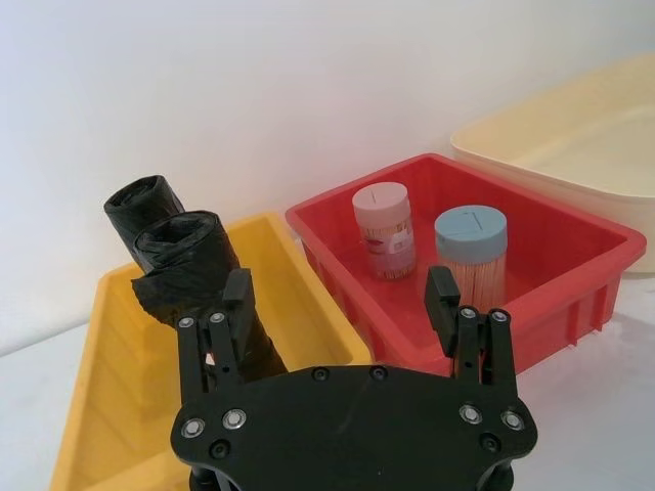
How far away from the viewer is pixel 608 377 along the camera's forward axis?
0.272 m

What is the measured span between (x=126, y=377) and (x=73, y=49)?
28.9cm

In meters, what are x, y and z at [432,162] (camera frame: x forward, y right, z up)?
(0.436, 0.112, 0.083)

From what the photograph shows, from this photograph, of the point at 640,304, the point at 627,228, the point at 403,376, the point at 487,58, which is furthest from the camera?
the point at 487,58

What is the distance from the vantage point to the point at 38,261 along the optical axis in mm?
405

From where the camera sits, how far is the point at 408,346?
0.226 meters

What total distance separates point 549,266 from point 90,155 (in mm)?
428

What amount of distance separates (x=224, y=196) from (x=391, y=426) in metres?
0.393

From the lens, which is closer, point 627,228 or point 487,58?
point 627,228

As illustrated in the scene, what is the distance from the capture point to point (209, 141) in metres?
0.434

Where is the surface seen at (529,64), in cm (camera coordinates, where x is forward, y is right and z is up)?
(53.1, 26.6, 23.2)

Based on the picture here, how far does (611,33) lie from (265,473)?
27.65 inches

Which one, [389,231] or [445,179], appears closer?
[389,231]

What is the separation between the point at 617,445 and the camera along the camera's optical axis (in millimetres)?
238

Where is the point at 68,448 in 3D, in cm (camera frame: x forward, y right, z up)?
(22.0, -14.4, -11.5)

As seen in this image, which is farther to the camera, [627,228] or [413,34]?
[413,34]

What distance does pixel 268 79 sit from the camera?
438 millimetres

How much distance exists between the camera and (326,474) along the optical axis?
9.5 centimetres

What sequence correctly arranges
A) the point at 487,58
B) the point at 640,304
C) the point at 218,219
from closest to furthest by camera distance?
the point at 218,219 < the point at 640,304 < the point at 487,58

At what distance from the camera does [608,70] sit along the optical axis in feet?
1.713

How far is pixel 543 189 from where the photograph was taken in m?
0.331

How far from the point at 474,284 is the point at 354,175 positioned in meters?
0.268

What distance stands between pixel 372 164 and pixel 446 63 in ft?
0.500
